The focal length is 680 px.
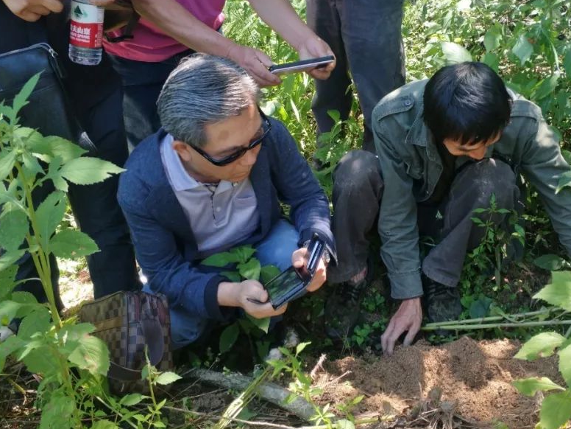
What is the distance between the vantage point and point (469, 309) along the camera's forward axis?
265 centimetres

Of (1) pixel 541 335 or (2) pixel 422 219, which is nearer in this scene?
(1) pixel 541 335

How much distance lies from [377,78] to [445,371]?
1378 mm

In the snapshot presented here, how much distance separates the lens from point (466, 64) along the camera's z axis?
2259mm

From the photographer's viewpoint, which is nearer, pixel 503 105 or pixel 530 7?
pixel 503 105

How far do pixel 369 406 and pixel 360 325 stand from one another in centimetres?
63

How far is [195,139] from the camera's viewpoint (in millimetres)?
2161

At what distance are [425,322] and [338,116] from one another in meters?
1.11

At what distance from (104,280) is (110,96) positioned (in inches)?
29.2

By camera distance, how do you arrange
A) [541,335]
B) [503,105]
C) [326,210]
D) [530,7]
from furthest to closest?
[530,7]
[326,210]
[503,105]
[541,335]

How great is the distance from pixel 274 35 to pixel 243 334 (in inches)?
82.6

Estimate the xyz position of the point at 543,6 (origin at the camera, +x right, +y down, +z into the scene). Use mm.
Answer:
(1308, -1054, 3345)

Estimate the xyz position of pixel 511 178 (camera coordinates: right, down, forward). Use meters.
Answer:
(0.84, -0.13, 2.48)

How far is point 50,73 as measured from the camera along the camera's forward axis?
2.22 meters

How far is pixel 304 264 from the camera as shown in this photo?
2.38 meters

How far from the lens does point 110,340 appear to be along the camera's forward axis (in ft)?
7.15

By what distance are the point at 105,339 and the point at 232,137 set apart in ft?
2.44

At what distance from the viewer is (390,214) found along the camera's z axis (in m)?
2.63

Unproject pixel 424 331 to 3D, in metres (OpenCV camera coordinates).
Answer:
(0.55, 0.46, 2.67)

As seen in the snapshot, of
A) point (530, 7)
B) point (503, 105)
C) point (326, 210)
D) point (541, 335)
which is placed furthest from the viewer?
point (530, 7)

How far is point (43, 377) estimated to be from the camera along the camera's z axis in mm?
2041

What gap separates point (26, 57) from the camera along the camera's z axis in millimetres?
2168

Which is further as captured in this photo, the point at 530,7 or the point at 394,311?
the point at 530,7
